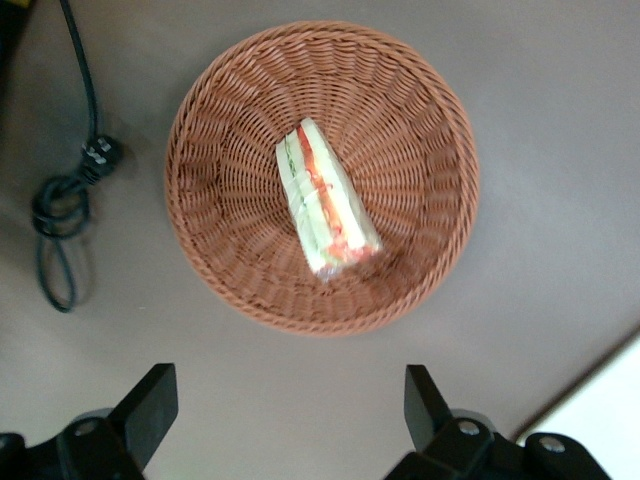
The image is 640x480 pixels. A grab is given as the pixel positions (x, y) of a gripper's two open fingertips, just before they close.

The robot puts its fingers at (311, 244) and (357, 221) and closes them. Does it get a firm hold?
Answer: No

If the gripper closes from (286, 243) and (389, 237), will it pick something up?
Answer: Yes

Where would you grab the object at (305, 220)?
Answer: [[293, 251], [376, 213]]

